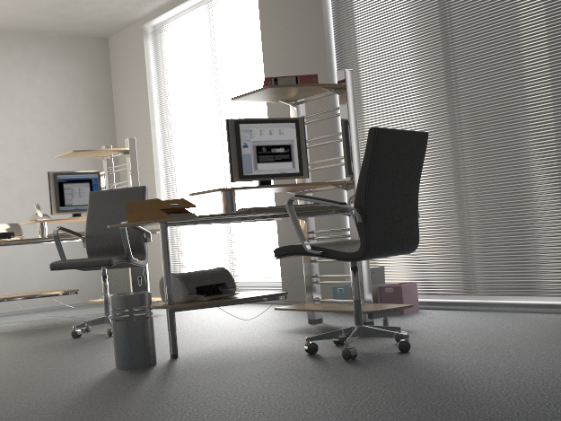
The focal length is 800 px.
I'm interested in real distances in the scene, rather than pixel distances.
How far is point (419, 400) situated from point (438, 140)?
10.0 feet

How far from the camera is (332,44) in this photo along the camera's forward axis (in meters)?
6.28

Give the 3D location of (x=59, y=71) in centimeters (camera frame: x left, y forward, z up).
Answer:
(242, 867, 152)

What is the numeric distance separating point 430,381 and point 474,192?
8.19 ft

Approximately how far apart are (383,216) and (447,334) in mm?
911

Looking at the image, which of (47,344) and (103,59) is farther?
(103,59)

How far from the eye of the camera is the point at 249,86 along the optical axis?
23.6 ft

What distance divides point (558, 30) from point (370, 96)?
157cm

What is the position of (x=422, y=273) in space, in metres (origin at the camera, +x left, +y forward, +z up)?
(-1.00, 5.67, -0.45)

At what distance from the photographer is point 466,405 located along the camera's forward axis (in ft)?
8.54

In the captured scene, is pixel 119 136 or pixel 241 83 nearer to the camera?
pixel 241 83

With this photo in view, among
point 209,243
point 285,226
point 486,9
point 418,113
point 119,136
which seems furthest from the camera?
point 119,136

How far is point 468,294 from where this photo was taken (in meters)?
5.36

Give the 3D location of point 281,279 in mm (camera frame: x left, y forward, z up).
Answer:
(-7, 6806, -592)

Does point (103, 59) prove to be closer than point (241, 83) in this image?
No

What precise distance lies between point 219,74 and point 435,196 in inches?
111

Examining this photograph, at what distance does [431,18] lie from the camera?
5506mm

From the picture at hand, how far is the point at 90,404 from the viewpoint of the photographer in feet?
10.1

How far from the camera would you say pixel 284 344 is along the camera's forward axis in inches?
171

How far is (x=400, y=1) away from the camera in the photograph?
571cm

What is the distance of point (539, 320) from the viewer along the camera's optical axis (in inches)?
177

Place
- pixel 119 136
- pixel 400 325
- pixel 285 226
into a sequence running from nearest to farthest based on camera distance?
pixel 400 325 < pixel 285 226 < pixel 119 136

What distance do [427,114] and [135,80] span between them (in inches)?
160
